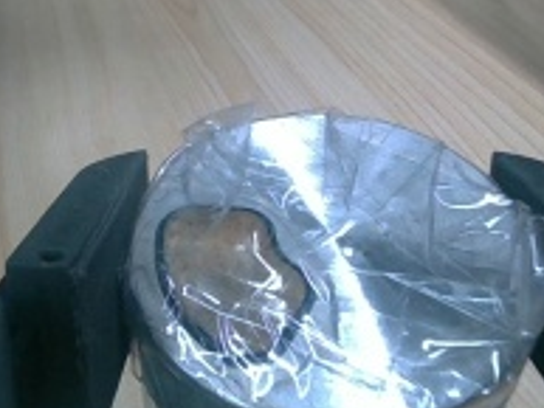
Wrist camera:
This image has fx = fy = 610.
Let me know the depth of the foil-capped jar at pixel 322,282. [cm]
Approx. 8 cm
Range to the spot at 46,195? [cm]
Approx. 32 cm
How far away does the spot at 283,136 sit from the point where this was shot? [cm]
Approx. 11 cm
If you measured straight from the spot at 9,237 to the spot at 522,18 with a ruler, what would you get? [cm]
Approx. 37 cm
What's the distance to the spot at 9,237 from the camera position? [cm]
Approx. 30 cm
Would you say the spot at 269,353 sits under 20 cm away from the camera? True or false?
True
